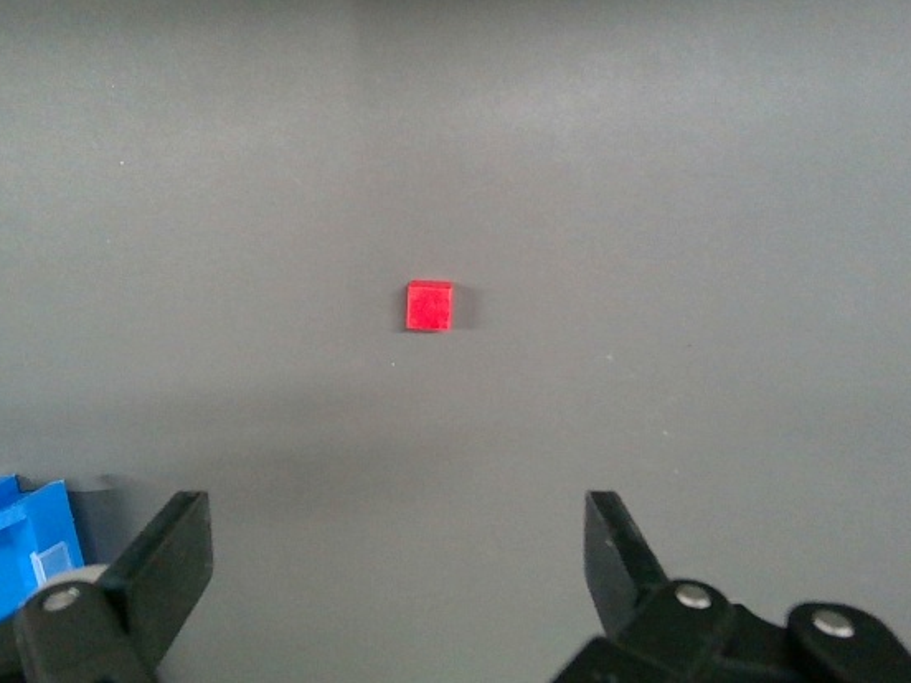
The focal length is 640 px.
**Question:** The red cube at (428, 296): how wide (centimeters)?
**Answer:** approximately 3.7 cm

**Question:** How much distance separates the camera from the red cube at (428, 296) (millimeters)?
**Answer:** approximately 533 mm

